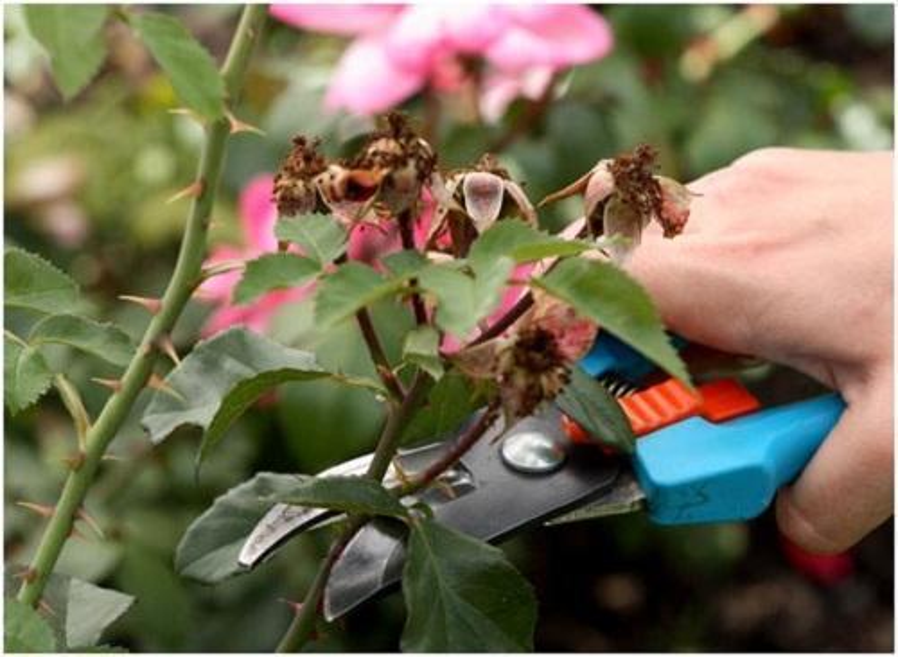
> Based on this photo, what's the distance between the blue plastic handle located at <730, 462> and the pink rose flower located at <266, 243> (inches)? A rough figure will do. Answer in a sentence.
The distance separating the blue plastic handle located at <730, 462> and the pink rose flower located at <266, 243> is roughly 8 inches.
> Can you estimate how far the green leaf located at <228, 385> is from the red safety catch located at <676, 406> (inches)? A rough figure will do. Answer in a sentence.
Between the red safety catch located at <676, 406> and the green leaf located at <228, 385>, the distance is 5 inches.
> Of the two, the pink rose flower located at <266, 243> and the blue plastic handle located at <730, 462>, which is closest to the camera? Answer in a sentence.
Checking the pink rose flower located at <266, 243> against the blue plastic handle located at <730, 462>, the one with less depth is the blue plastic handle.
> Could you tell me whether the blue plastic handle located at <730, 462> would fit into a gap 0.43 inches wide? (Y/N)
N
